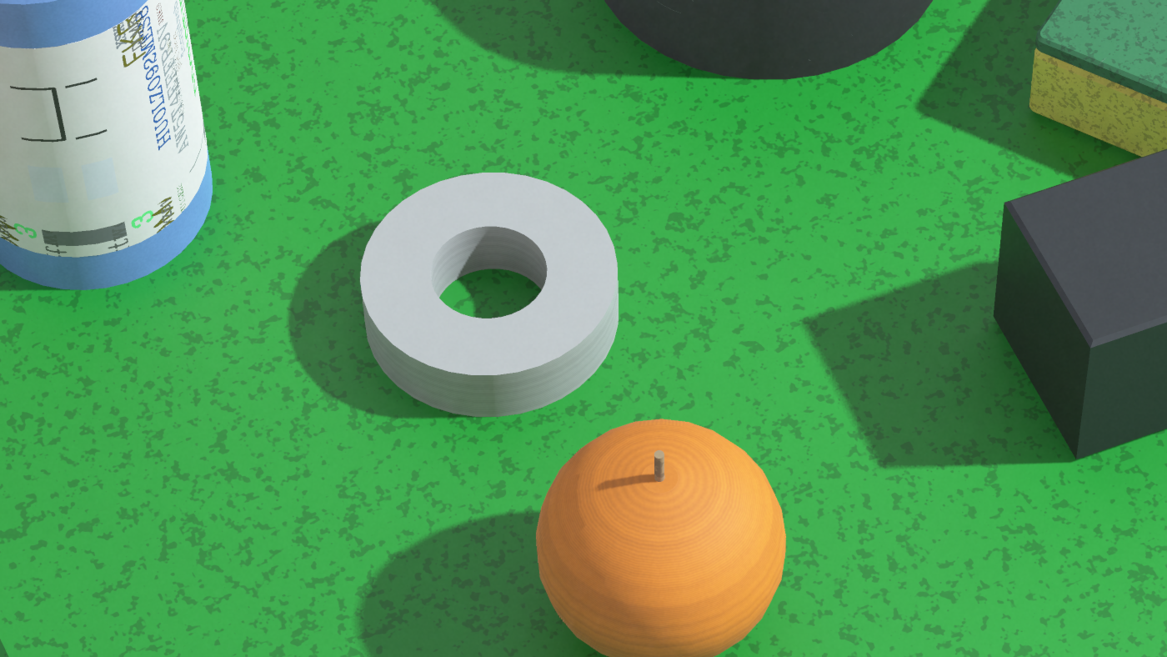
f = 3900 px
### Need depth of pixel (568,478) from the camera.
38.8 inches.

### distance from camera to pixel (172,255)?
43.1 inches.

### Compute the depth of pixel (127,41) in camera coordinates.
40.1 inches.

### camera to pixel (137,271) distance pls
42.9 inches.

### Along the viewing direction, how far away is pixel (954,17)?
45.0 inches.

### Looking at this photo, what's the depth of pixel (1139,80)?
42.7 inches.

